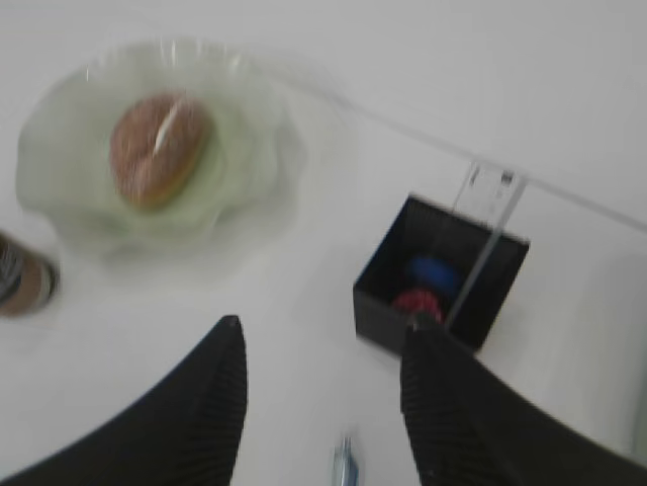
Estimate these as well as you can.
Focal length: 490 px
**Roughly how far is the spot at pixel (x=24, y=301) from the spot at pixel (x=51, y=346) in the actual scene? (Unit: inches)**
1.6 inches.

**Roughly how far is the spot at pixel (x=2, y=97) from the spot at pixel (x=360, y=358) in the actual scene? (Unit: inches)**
17.6 inches.

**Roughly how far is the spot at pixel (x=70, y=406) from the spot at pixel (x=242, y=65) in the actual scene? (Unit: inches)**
11.8 inches.

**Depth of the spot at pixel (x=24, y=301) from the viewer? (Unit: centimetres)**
36.9 centimetres.

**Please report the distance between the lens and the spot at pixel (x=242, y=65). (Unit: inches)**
17.1 inches.

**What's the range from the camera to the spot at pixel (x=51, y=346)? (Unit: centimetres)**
38.2 centimetres.

